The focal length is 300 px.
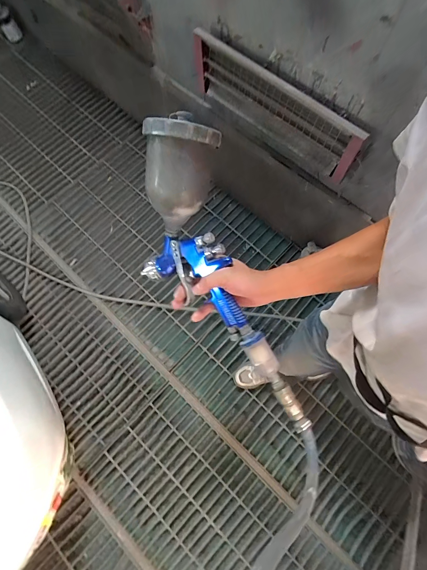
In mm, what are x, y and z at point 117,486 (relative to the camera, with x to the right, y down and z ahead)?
(-396, 828, 1226)

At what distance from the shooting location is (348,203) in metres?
1.023

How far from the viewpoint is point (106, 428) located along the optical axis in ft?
4.265

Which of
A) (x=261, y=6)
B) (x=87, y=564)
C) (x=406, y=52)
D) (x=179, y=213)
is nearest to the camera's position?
(x=179, y=213)

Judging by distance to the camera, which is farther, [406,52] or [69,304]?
[69,304]

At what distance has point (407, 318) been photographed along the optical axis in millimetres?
327

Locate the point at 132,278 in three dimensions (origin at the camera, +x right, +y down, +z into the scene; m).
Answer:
(-0.395, -0.030, 1.457)

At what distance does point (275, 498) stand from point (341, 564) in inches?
12.52

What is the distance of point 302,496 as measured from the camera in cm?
121.6

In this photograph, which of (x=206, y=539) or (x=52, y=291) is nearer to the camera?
(x=206, y=539)

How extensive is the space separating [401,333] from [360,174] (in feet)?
2.438

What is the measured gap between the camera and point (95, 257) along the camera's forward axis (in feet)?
4.873

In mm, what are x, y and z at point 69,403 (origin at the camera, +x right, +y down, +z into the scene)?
(-634, 521, 1312)

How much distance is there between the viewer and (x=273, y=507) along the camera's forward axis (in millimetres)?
1208

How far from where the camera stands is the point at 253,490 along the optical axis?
4.021 ft

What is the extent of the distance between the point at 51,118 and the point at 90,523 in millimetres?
1944

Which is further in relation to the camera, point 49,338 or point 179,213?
point 49,338

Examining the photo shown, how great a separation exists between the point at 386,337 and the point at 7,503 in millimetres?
1117

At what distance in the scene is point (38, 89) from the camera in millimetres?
1628

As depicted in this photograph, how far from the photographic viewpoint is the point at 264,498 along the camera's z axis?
1.217 meters

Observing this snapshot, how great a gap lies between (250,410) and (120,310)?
29.55 inches

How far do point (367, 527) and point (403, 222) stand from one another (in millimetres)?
1373

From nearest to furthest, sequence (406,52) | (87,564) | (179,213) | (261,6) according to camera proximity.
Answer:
(179,213) < (406,52) < (261,6) < (87,564)
